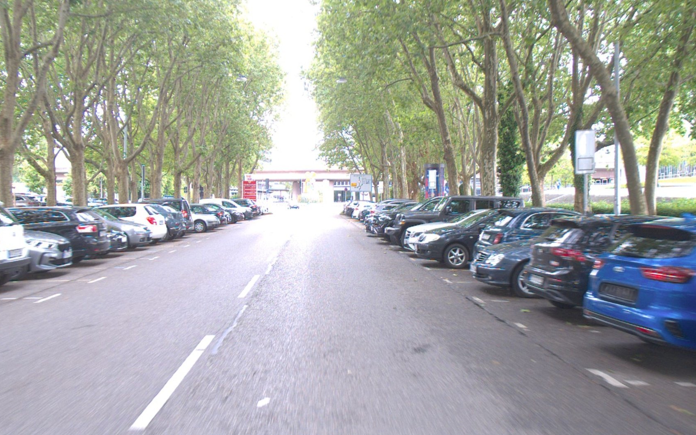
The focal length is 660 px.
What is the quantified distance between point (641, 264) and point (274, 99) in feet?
227

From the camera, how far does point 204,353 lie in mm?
6862

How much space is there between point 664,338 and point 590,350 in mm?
1109

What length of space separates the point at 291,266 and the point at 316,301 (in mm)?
5454

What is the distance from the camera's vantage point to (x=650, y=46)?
93.5 feet

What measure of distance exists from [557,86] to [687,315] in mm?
44219

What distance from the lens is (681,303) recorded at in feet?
20.5

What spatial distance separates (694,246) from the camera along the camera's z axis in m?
6.44

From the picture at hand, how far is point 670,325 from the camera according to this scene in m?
6.23

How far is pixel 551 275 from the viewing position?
30.2ft

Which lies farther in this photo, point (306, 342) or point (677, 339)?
point (306, 342)

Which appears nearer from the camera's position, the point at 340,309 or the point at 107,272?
the point at 340,309

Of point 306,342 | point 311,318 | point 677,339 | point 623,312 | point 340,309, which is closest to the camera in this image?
point 677,339

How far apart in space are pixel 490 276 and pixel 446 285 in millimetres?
1532

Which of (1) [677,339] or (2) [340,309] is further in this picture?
(2) [340,309]

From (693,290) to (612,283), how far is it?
102 cm

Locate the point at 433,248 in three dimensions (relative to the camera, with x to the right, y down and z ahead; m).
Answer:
(2.11, 0.72, 16.37)

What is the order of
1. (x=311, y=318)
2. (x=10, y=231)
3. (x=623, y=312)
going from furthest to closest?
1. (x=10, y=231)
2. (x=311, y=318)
3. (x=623, y=312)

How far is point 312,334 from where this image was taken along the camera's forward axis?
7.87m

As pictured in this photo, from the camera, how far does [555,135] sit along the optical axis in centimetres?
5330

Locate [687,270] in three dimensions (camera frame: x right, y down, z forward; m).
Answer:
(3.15, 0.47, 6.21)

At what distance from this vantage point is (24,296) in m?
11.6

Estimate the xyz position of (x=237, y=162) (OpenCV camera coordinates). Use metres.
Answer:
(-13.33, -6.34, 79.43)
